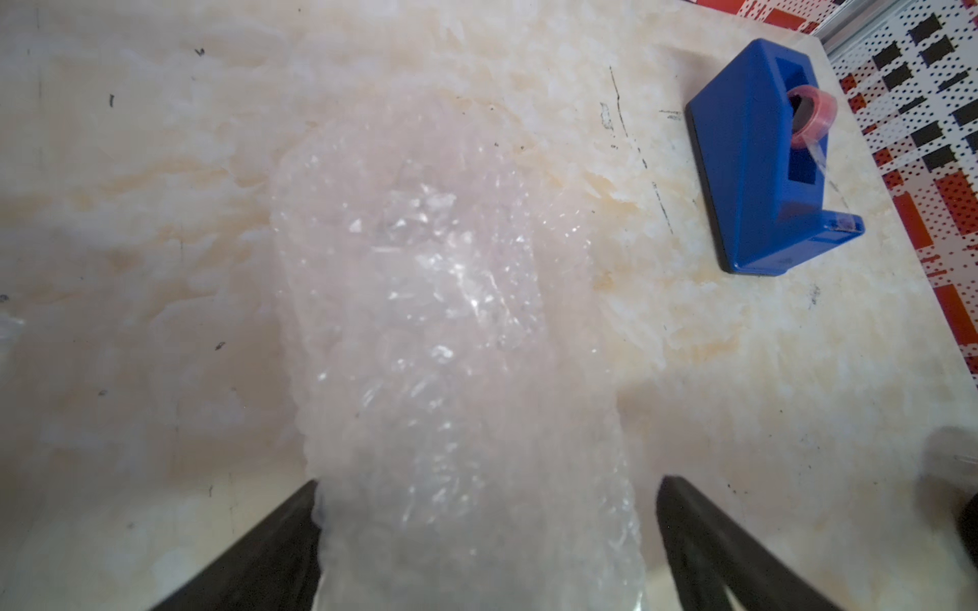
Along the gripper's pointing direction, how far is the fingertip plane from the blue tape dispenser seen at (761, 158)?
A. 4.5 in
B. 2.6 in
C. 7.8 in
C. 7.8 in

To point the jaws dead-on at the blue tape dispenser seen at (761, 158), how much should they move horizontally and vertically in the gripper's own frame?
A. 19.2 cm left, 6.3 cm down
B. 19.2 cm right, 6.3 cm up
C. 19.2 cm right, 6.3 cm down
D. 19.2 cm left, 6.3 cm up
B. 19.2 cm right, 6.3 cm up

